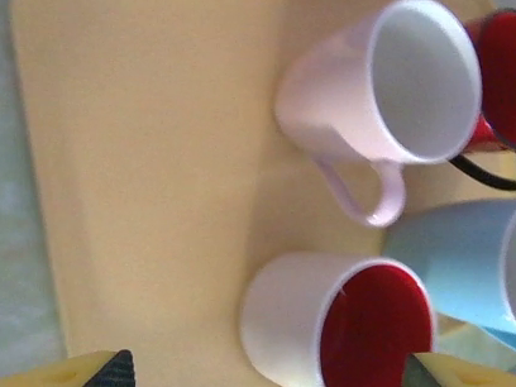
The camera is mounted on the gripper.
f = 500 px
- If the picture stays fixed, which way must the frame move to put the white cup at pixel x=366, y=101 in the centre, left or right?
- right
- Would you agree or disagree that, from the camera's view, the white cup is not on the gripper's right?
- disagree
